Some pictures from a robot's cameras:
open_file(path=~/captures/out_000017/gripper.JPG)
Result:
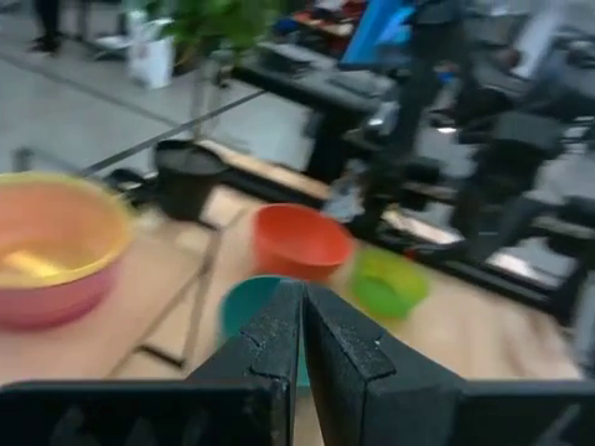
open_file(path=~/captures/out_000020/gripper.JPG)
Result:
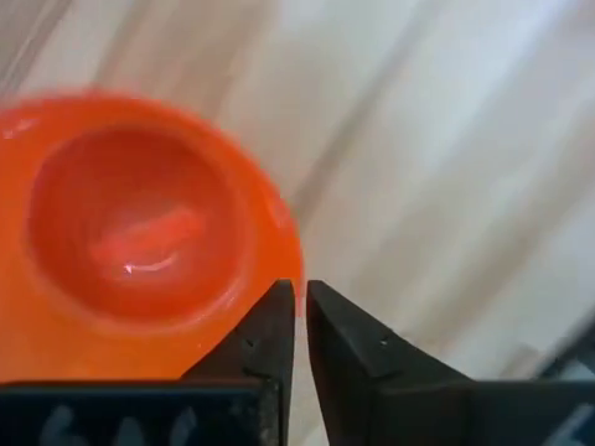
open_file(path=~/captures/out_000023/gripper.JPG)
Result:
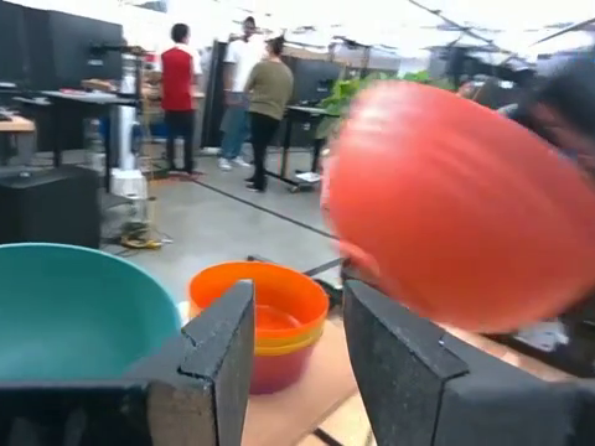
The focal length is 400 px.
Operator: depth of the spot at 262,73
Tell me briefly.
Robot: Close to 3.968 metres.
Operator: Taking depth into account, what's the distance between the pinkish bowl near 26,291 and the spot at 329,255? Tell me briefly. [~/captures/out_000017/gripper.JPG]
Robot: Roughly 0.452 metres in a straight line.
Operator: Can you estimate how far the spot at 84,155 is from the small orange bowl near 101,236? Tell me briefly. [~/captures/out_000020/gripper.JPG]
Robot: Around 0.033 metres.
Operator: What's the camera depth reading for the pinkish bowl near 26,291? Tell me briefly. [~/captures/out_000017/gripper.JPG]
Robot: 0.206 metres.
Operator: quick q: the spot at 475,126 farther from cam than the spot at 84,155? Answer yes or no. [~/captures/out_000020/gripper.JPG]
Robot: Yes.
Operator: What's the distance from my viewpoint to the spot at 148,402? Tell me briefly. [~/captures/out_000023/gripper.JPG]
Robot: Close to 0.034 metres.
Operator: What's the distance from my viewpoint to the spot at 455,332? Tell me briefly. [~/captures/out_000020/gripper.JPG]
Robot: I'd say 0.227 metres.
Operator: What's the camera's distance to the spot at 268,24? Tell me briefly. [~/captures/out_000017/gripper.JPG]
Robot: The depth is 0.486 metres.
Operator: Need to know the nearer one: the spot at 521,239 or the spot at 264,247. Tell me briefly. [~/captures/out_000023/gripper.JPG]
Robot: The spot at 521,239 sits closer.
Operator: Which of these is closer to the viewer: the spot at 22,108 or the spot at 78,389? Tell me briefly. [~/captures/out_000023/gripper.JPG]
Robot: Pretty sure it's the spot at 78,389.
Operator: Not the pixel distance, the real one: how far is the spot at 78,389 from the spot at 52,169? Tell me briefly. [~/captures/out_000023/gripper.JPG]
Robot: That's roughly 2.884 metres.
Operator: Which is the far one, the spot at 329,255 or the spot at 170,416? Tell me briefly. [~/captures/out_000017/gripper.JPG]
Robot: I think the spot at 329,255.
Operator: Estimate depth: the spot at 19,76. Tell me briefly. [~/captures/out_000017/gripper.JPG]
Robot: Maybe 3.144 metres.
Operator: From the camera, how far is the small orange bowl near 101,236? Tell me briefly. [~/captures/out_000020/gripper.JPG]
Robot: Around 0.156 metres.
